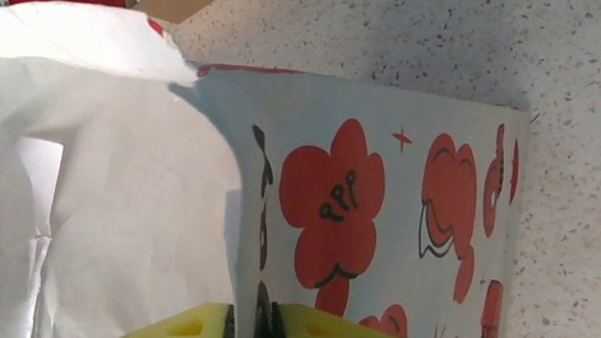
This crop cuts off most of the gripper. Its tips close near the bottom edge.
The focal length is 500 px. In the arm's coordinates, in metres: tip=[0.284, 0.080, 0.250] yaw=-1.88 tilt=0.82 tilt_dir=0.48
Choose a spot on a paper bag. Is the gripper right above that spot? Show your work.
Paper bag: pixel (308, 165)
Spot straight below the gripper: (361, 285)
Offset right in the picture ≈ 0.002 m
Offset up in the picture ≈ 0.030 m
Picture right, in the arm's axes = (cos(yaw), sin(yaw)) = (cos(-1.88), sin(-1.88)) = (-0.304, -0.953)
Picture up, in the arm's axes = (-sin(yaw), cos(yaw)) = (0.953, -0.304)
Move = offset right · picture right + offset up · picture up = 0.002 · (-0.304, -0.953) + 0.030 · (0.953, -0.304) = (0.028, -0.011) m
New position = tip + move = (0.284, 0.080) + (0.028, -0.011) = (0.312, 0.069) m
Length of the move = √(0.028² + (-0.011)²) = 0.030 m
Lined up (within 0.02 m)? 0.030 ≥ 0.02, so no
